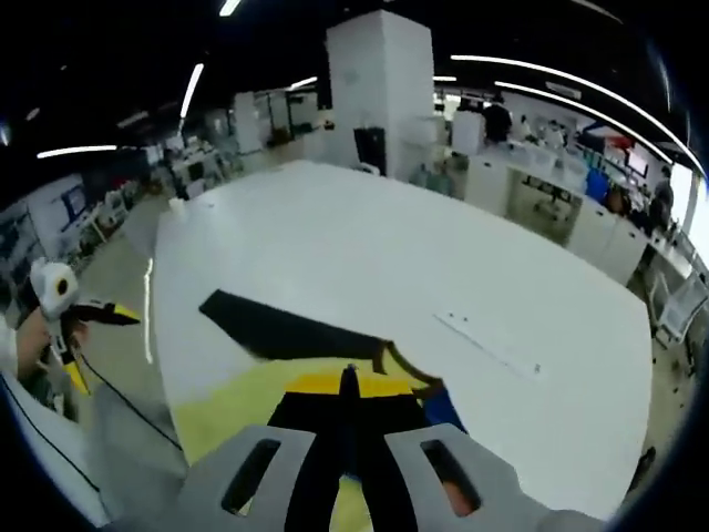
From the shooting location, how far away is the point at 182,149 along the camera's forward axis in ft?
12.769

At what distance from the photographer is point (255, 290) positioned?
0.567 meters

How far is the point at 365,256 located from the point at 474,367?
40.6 centimetres

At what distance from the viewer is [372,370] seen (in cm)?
37.8

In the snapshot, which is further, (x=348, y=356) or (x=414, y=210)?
(x=414, y=210)

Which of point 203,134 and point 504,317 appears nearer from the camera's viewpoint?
point 504,317

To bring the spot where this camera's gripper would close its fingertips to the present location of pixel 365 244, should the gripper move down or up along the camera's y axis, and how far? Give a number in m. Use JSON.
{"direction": "up", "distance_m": 0.122}

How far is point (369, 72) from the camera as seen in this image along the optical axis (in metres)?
2.093

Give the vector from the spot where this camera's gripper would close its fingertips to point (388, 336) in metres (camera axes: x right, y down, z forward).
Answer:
(0.062, 0.079, 0.310)

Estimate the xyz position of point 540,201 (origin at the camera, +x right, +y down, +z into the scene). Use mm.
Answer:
(3079, -1065, 2785)

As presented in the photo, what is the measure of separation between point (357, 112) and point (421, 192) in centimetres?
225.3

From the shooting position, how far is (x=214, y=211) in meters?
1.071

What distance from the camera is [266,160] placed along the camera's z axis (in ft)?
17.763

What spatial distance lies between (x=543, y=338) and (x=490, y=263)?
0.275m

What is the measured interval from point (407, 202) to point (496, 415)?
829mm

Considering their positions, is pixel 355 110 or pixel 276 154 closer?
pixel 355 110

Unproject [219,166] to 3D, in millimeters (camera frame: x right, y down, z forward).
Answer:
(-3192, -2450, 4755)

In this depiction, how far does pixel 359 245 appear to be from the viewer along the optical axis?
695 millimetres

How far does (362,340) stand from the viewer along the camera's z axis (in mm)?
432

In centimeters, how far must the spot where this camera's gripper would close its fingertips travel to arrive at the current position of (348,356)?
29.8

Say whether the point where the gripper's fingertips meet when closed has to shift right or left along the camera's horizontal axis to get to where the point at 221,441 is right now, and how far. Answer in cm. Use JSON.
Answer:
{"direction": "left", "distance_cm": 22.9}

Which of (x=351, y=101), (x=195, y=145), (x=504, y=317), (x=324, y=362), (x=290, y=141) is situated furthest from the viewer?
(x=290, y=141)

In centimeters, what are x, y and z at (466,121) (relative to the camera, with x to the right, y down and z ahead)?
(111.7, -139.4, 173.5)

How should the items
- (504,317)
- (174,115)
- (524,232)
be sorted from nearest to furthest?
(504,317), (524,232), (174,115)

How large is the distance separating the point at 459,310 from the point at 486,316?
0.067 meters

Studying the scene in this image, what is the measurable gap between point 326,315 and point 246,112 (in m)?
6.323

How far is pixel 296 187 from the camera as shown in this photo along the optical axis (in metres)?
1.183
